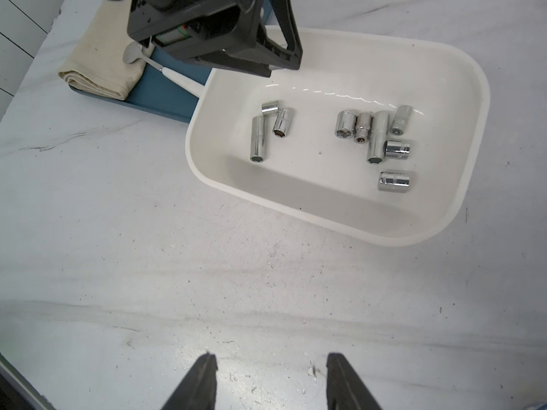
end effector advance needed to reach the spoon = 373 mm
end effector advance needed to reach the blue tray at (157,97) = 338 mm
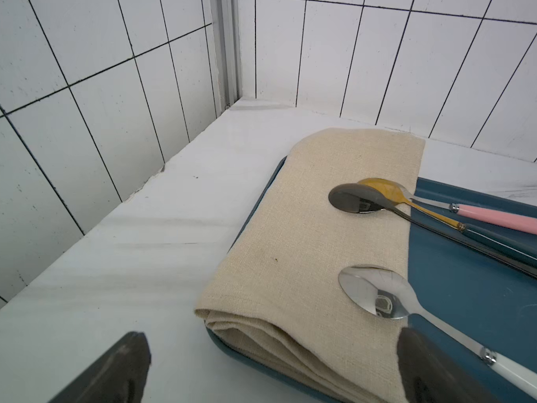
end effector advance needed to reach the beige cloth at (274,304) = 60 mm
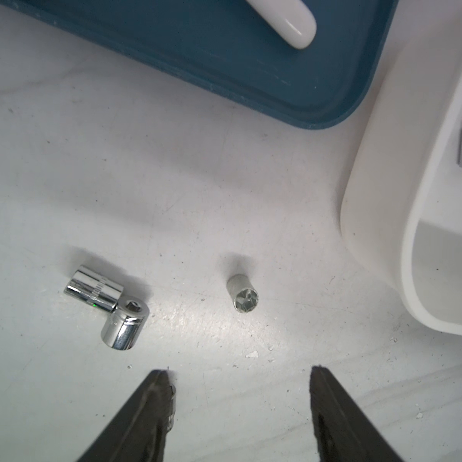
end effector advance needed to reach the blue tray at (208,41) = 91 mm
